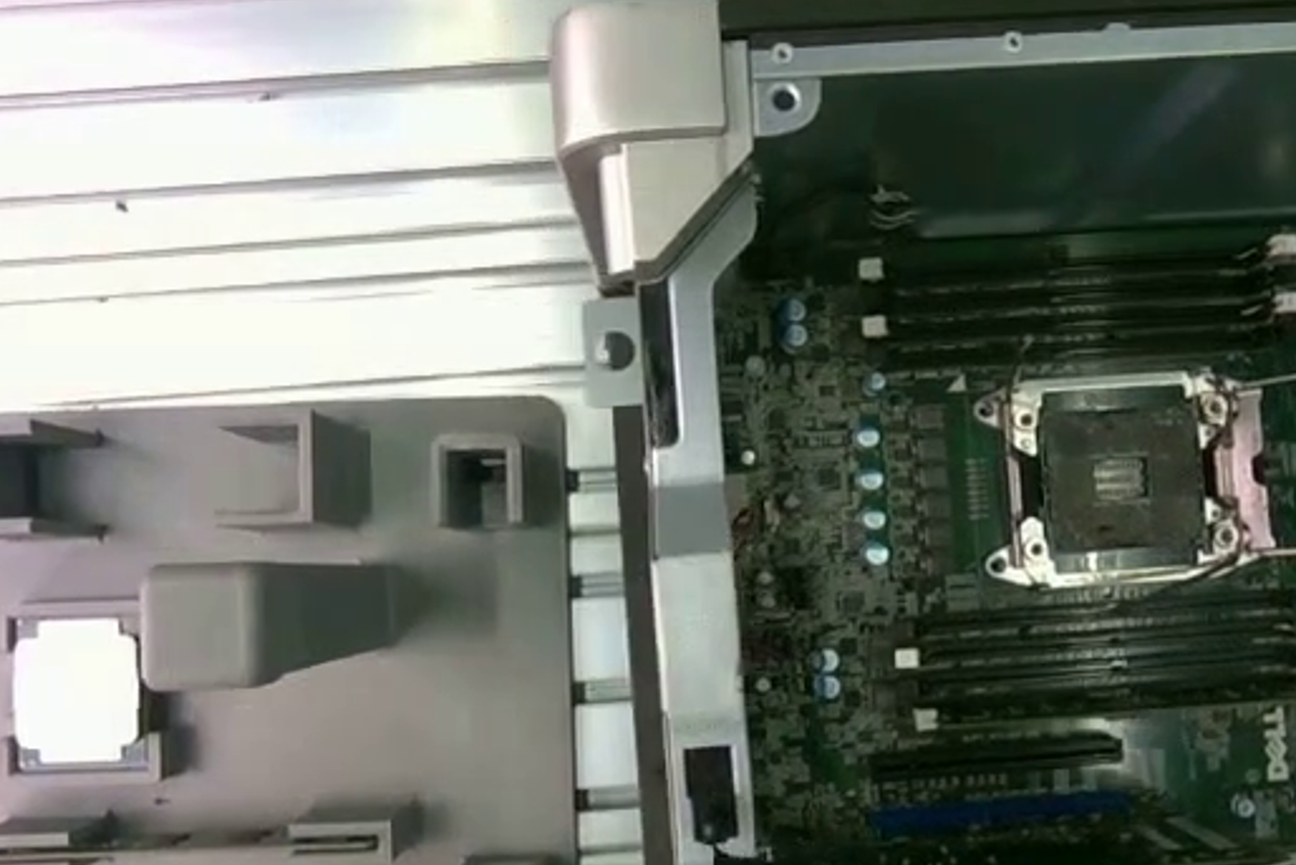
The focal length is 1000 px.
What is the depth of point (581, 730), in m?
0.372
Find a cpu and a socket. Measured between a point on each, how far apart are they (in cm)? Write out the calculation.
Cpu: pixel (81, 684), depth: about 34.9 cm
Socket: pixel (1113, 480), depth: about 35.9 cm
Gap in the image plane: about 37.4 cm
Depth gap = 35.9 - 34.9 = 1.0 cm
Straight-line distance = sqrt(gap in the image plane^2 + depth gap^2) = sqrt(37.4^2 + 1.0^2) = 37.4 cm
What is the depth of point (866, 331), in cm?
34.5
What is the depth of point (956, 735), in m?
0.356
